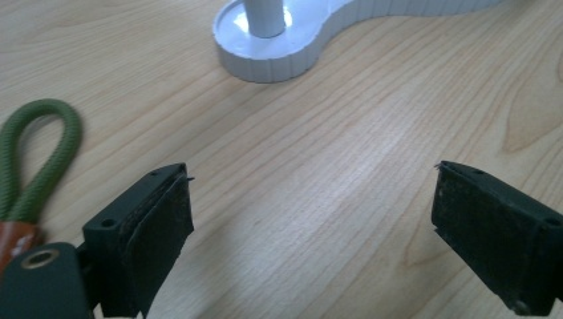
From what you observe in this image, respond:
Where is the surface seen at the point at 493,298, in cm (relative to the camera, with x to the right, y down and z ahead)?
(7.2, 4.7, 9.7)

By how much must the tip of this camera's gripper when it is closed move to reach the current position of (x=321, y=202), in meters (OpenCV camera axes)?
(0.007, 0.010, 0.004)

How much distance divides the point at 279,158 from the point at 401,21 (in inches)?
4.54

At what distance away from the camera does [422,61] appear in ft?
0.500

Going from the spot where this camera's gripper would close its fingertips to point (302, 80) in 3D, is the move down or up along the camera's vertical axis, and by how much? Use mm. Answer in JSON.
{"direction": "up", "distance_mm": 49}

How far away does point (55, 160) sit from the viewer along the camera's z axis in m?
0.127

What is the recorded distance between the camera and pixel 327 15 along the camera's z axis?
152 millimetres

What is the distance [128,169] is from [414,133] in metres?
0.131

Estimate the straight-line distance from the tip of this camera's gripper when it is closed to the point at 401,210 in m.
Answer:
0.040

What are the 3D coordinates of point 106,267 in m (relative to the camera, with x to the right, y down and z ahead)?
(-0.036, 0.022, 0.059)

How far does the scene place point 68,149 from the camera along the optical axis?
0.131 meters

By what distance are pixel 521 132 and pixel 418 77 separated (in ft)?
0.169

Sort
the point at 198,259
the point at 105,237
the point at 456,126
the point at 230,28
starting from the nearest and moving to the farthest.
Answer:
the point at 105,237, the point at 198,259, the point at 456,126, the point at 230,28

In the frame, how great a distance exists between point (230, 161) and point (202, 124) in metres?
0.026

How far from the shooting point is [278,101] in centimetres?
14.4

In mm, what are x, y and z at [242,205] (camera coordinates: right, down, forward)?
(-16, 19, 118)

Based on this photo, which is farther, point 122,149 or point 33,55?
point 33,55

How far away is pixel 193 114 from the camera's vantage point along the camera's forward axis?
142 millimetres

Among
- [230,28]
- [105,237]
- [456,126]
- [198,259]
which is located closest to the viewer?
[105,237]

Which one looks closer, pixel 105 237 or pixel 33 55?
pixel 105 237

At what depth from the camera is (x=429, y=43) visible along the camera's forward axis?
15.9cm

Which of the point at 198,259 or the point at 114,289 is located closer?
the point at 114,289

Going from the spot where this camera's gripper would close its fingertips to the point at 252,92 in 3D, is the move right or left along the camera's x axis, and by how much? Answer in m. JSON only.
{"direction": "left", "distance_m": 0.024}

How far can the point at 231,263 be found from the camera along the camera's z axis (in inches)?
4.22

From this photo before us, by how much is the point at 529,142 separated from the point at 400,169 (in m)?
0.060

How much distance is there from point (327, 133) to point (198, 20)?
11.3 cm

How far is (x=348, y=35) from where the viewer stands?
165 mm
